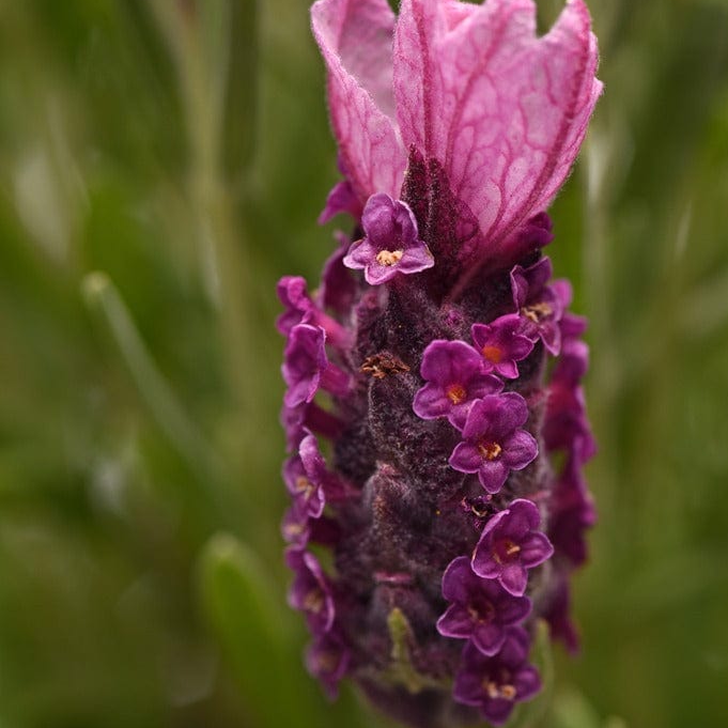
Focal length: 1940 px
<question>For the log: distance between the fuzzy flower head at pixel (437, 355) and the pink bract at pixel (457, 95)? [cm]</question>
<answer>1.3 cm</answer>
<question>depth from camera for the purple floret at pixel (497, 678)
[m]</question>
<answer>0.107 m</answer>
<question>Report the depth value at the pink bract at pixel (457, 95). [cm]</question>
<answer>9.8 cm</answer>
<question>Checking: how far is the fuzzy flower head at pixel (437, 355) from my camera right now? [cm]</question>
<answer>9.7 cm</answer>
